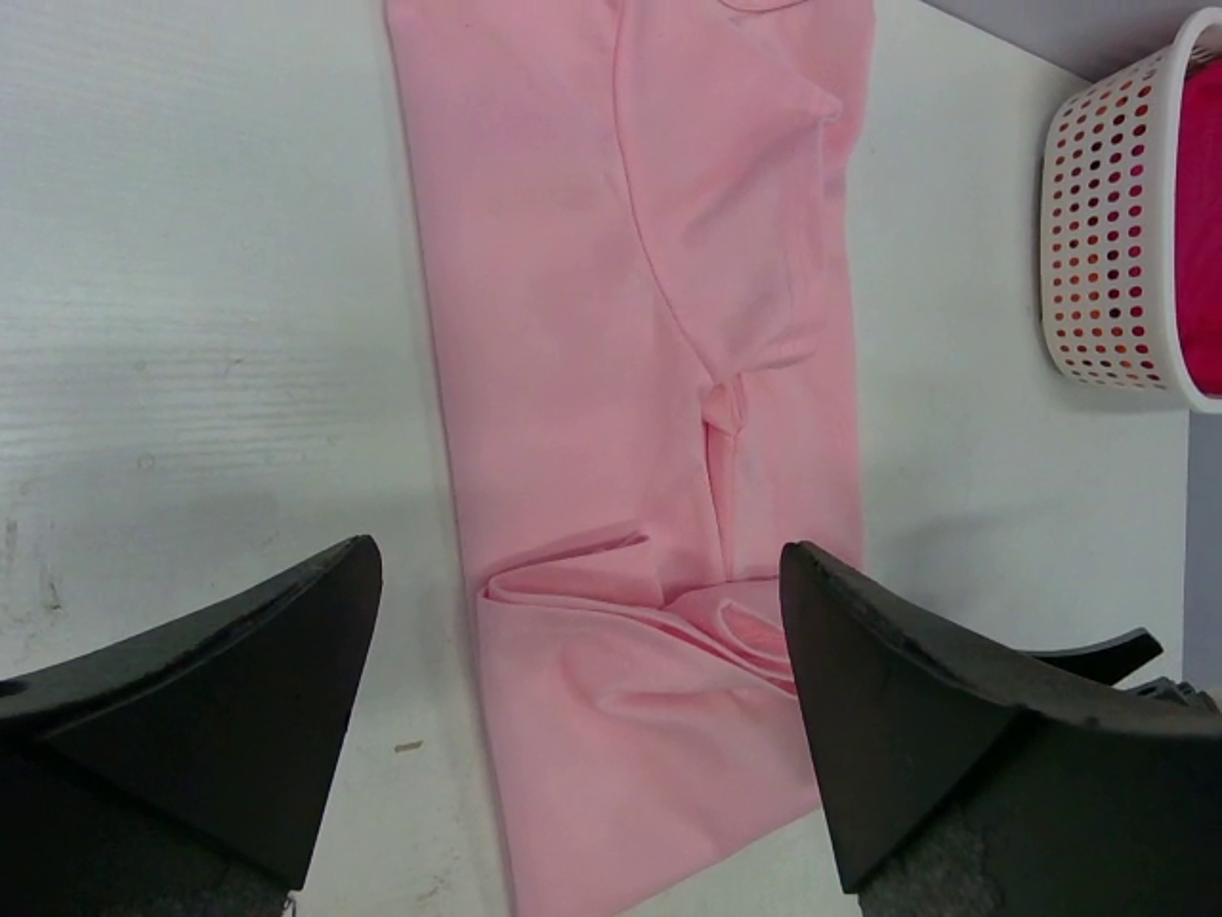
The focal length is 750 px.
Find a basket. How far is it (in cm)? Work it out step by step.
Position in the image: (1114, 138)
Endpoints: (1131, 67), (1131, 388)
Span in pixels = 388 - 67 = 321 px
Real span ~ 19.4 cm
Depth = focal length * real span / span in pixels = 750 * 19.4 / 321 = 45.3 cm
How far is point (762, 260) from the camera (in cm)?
36.3
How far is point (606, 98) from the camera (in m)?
0.310
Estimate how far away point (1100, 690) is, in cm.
7.9
